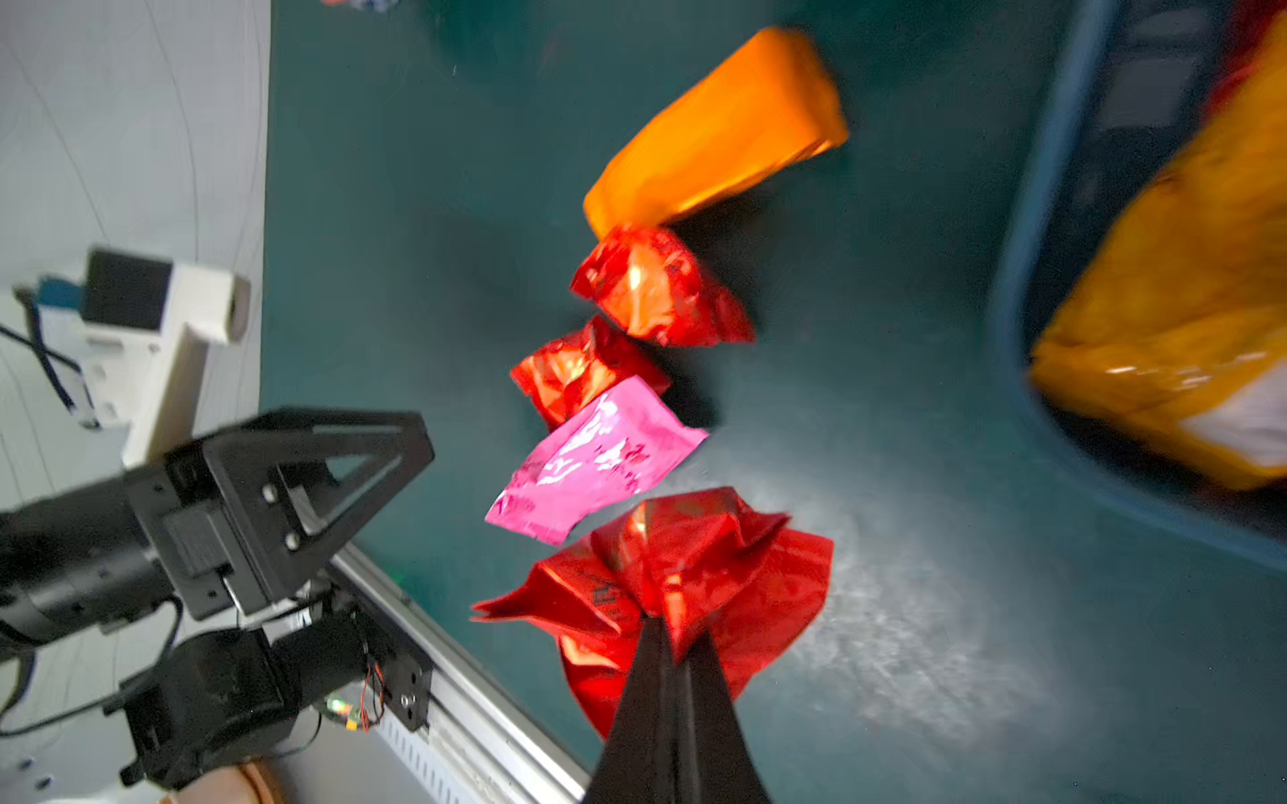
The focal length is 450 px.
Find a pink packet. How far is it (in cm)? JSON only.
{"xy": [614, 450], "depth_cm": 23.3}
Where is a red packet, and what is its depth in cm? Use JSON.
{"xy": [641, 275], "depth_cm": 21.1}
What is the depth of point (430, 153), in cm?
35.8
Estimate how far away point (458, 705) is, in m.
0.364
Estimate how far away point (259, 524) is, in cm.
17.2
